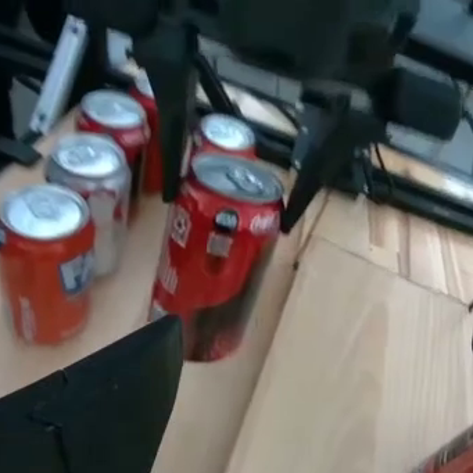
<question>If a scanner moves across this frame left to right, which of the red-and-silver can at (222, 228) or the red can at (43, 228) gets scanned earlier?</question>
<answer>the red can</answer>
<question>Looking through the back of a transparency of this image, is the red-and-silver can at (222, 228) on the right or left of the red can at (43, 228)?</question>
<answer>left</answer>
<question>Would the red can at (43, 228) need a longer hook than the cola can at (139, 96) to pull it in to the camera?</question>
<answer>no</answer>
